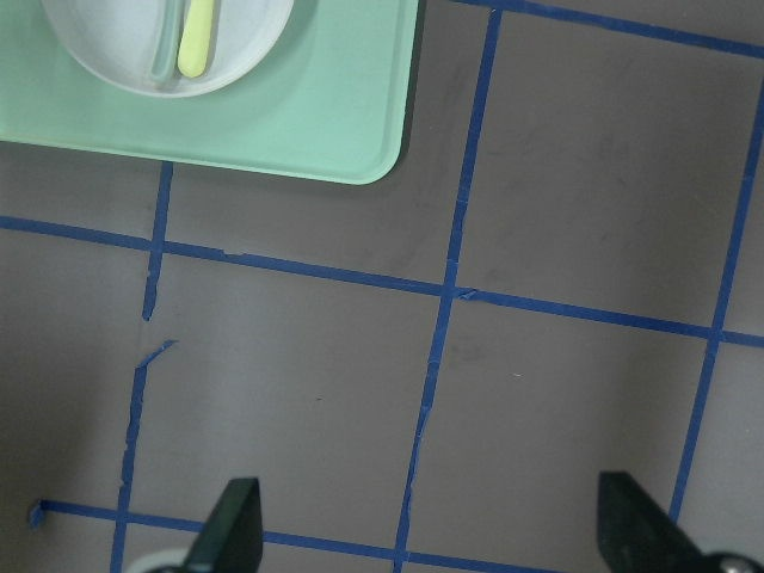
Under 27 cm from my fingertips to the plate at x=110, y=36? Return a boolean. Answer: False
